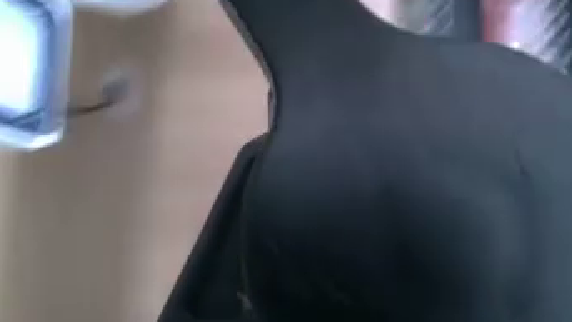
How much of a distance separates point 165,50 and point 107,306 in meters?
0.294

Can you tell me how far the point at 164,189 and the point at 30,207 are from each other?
0.197 metres

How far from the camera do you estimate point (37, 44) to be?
322 millimetres

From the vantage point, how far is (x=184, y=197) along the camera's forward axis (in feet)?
1.930

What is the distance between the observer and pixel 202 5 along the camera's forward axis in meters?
0.651

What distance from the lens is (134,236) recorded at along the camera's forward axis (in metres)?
0.548

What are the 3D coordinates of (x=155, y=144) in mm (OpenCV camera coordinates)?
(-140, -17, 602)

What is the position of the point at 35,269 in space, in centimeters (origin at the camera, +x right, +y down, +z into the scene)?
(-18.2, 8.0, 40.7)

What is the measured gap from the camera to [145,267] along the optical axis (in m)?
0.567

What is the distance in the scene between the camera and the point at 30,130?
1.023 feet

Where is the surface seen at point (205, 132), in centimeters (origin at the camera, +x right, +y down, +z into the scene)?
(-8.6, -3.0, 60.4)

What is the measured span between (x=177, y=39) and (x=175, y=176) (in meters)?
0.164

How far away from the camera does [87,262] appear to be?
0.468 metres

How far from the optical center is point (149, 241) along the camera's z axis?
574mm

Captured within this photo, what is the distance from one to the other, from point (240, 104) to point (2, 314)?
0.317m

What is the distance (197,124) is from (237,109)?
4.7 centimetres

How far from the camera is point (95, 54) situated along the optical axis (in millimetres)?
500
